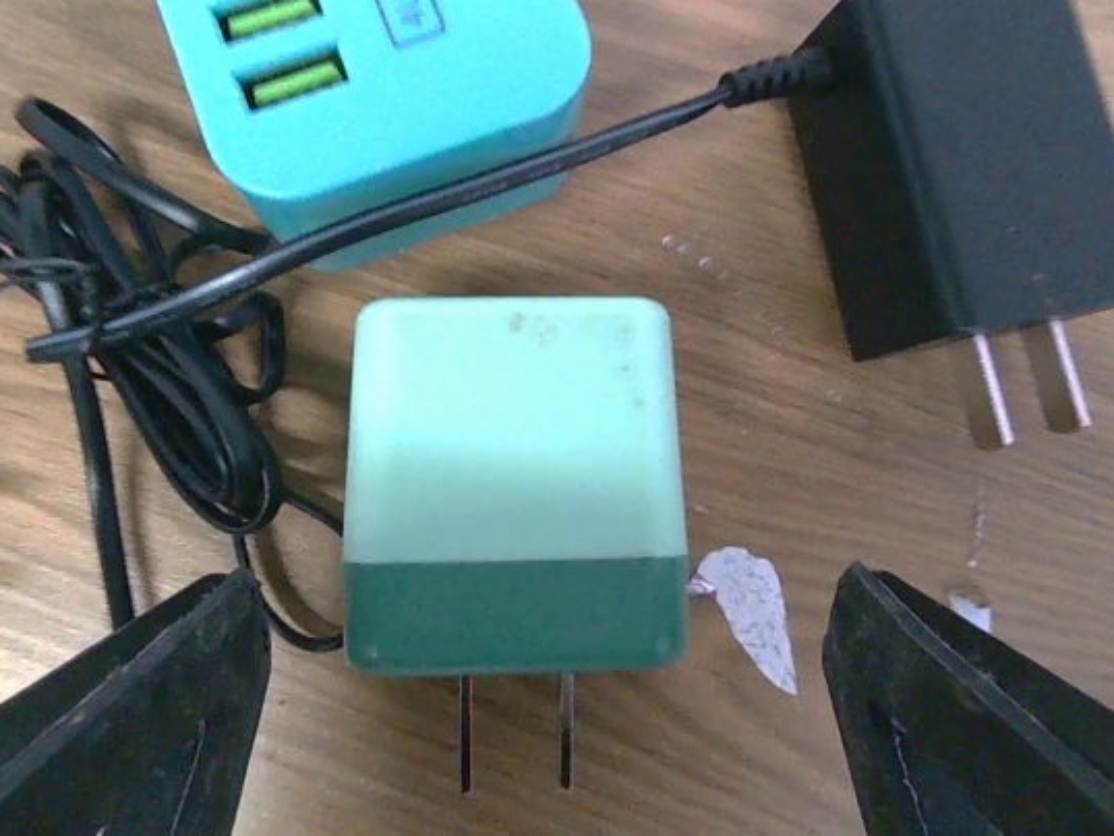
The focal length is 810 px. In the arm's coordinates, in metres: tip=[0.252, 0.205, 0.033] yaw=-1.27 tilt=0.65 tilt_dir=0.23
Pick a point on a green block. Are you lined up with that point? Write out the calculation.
Green block: pixel (516, 499)
Where the gripper would land if lowered vertically: (549, 620)
Error right in the image ~ -0.004 m
Error up in the image ~ 0.014 m
Image right, in the arm's axes = (cos(yaw), sin(yaw)) = (cos(-1.27), sin(-1.27)) = (0.296, -0.955)
Image up, in the arm's axes = (-sin(yaw), cos(yaw)) = (0.955, 0.296)
Move = error right * image right + error up * image up = -0.004 * (0.296, -0.955) + 0.014 * (0.955, 0.296) = (0.012, 0.008) m
Target = tip + move = (0.252, 0.205) + (0.012, 0.008) = (0.264, 0.213) m
Distance to move = sqrt(0.012**2 + 0.008**2) = 0.014 m
Lined up (within 0.02 m)? 0.014 < 0.02, so yes
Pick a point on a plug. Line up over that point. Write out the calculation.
Plug: pixel (972, 193)
Where the gripper would land if lowered vertically: (549, 620)
Error right in the image ~ 0.055 m
Error up in the image ~ 0.051 m
Image right, in the arm's axes = (cos(yaw), sin(yaw)) = (cos(-1.27), sin(-1.27)) = (0.296, -0.955)
Image up, in the arm's axes = (-sin(yaw), cos(yaw)) = (0.955, 0.296)
Move = error right * image right + error up * image up = 0.055 * (0.296, -0.955) + 0.051 * (0.955, 0.296) = (0.065, -0.037) m
Target = tip + move = (0.252, 0.205) + (0.065, -0.037) = (0.317, 0.168) m
Distance to move = sqrt(0.065**2 + (-0.037)**2) = 0.075 m
Lined up before moving (within 0.02 m)? 0.075 >= 0.02, so no
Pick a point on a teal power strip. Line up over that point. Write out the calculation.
Teal power strip: pixel (379, 30)
Where the gripper would land if lowered vertically: (549, 620)
Error right in the image ~ -0.020 m
Error up in the image ~ 0.070 m
Image right, in the arm's axes = (cos(yaw), sin(yaw)) = (cos(-1.27), sin(-1.27)) = (0.296, -0.955)
Image up, in the arm's axes = (-sin(yaw), cos(yaw)) = (0.955, 0.296)
Move = error right * image right + error up * image up = -0.020 * (0.296, -0.955) + 0.070 * (0.955, 0.296) = (0.061, 0.040) m
Target = tip + move = (0.252, 0.205) + (0.061, 0.040) = (0.313, 0.245) m
Distance to move = sqrt(0.061**2 + 0.040**2) = 0.073 m
Lined up before moving (within 0.02 m)? 0.073 >= 0.02, so no
